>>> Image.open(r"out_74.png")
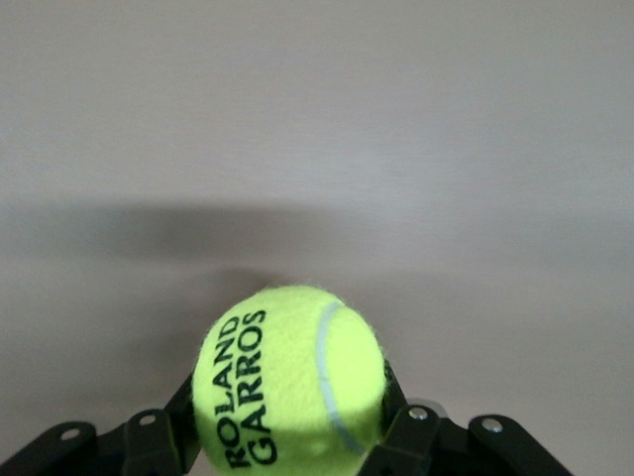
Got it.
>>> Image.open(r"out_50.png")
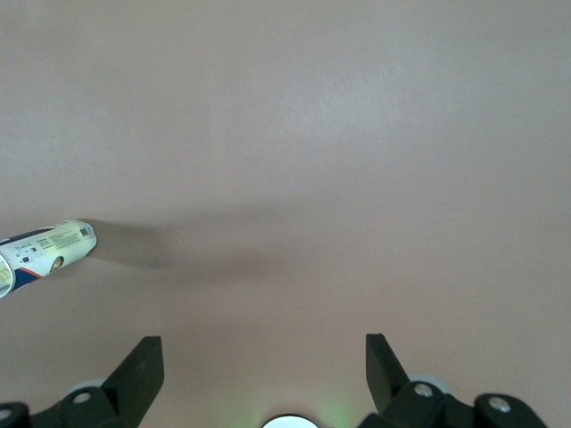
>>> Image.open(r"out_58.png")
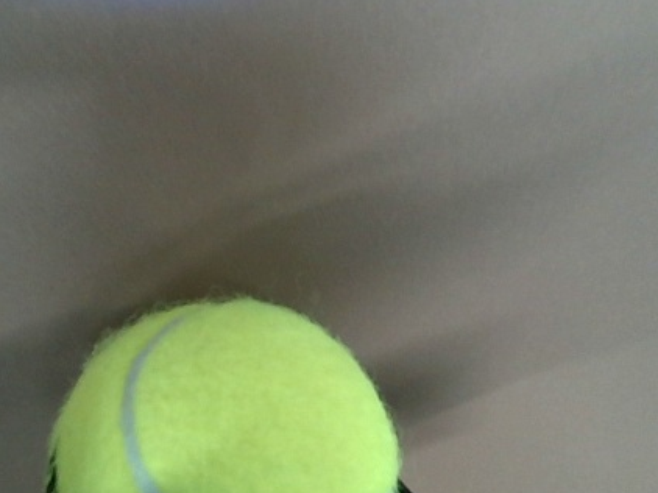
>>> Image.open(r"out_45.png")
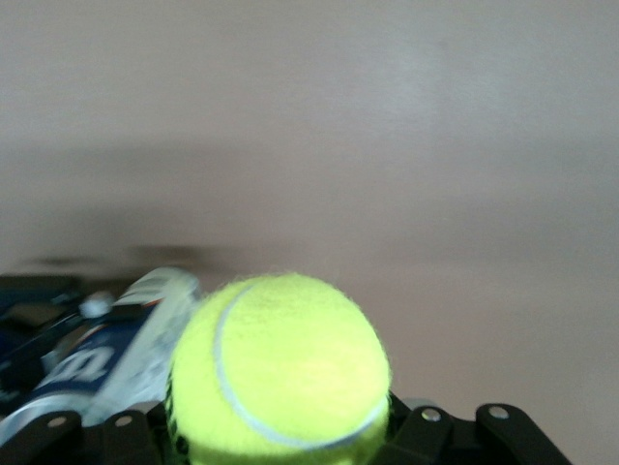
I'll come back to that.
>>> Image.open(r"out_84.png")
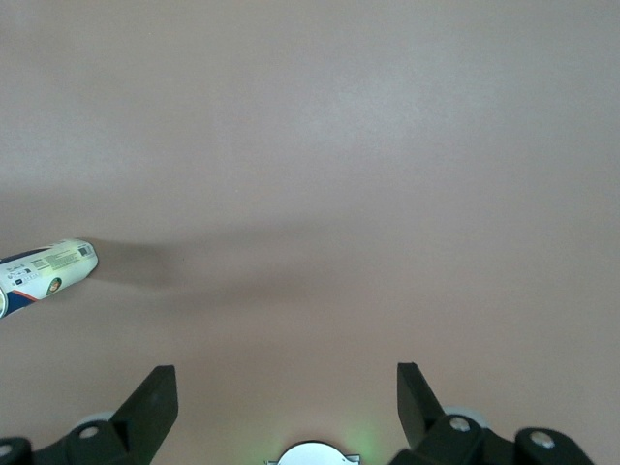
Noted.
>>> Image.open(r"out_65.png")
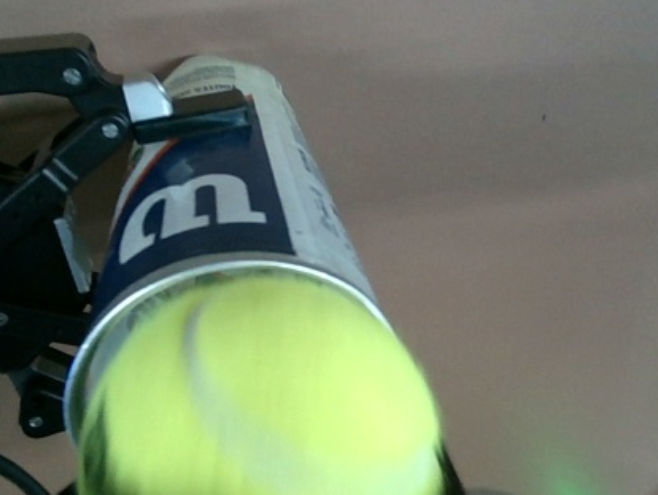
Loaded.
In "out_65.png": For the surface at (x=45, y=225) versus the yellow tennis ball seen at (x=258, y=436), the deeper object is the surface at (x=45, y=225).
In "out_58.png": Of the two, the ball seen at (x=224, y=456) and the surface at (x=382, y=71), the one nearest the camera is the ball seen at (x=224, y=456).
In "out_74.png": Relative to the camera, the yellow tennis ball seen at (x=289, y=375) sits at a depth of 10.9 cm.
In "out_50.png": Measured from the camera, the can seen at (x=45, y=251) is 51.4 cm away.
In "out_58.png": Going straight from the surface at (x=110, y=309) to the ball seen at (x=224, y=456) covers 5.9 cm.
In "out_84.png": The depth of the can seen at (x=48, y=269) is 53.8 cm.
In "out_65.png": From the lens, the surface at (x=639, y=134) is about 37.1 cm away.
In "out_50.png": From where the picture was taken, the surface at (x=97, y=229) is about 64.9 cm away.
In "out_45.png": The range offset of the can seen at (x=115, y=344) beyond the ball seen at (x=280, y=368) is 15.4 cm.
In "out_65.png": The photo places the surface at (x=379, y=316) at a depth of 13.0 cm.
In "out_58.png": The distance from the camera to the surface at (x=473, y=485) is 19.5 cm.
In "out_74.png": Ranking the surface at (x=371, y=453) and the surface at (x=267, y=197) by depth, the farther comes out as the surface at (x=267, y=197).
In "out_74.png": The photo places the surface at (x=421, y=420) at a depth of 11.0 cm.
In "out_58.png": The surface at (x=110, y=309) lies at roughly 14.6 cm from the camera.
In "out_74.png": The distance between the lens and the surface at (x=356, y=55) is 21.0 cm.
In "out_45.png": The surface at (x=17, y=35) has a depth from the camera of 32.0 cm.
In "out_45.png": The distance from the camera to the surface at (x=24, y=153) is 34.6 cm.
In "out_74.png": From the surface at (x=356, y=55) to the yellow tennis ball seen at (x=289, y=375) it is 17.5 cm.
